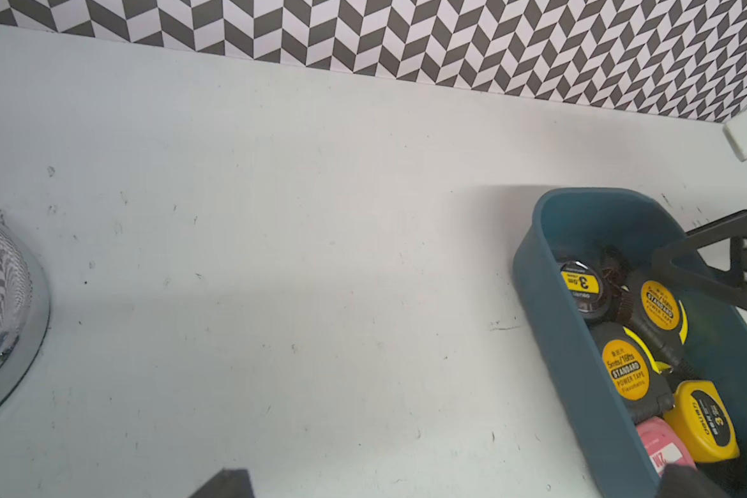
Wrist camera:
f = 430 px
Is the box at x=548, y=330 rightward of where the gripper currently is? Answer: yes
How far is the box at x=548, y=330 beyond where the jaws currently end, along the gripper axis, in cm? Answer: The box at x=548, y=330: 19.0 cm.
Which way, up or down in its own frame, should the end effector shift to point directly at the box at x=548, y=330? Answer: Go down.
